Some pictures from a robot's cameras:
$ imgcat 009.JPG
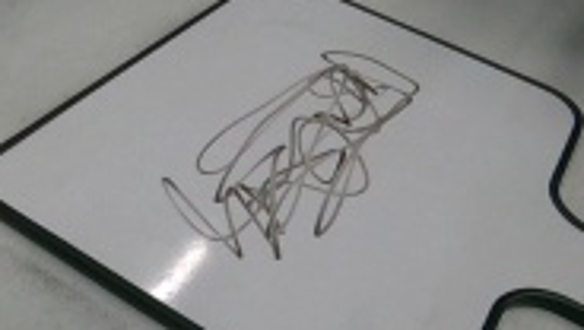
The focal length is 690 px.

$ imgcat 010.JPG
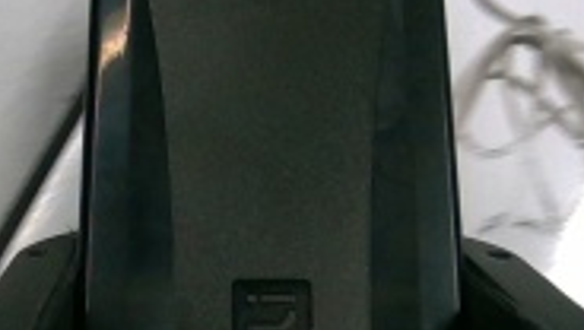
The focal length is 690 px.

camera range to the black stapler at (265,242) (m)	0.079
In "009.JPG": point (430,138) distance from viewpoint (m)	0.277
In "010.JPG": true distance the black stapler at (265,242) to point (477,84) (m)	0.066
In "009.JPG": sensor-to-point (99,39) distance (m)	0.289
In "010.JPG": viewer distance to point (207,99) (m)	0.084
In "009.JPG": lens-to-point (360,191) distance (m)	0.244
